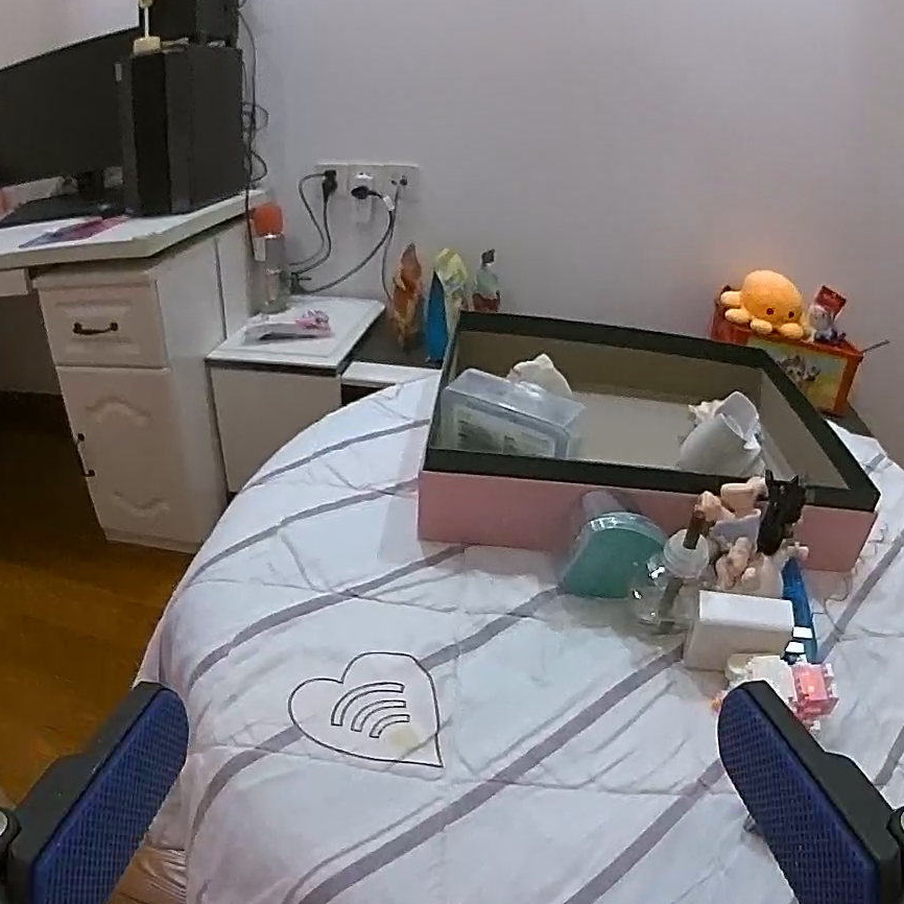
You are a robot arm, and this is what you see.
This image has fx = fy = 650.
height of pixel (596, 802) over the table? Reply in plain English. Its height is 0 mm.
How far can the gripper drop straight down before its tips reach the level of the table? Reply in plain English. The drop is 129 mm.
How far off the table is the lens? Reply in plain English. It's 234 mm up.
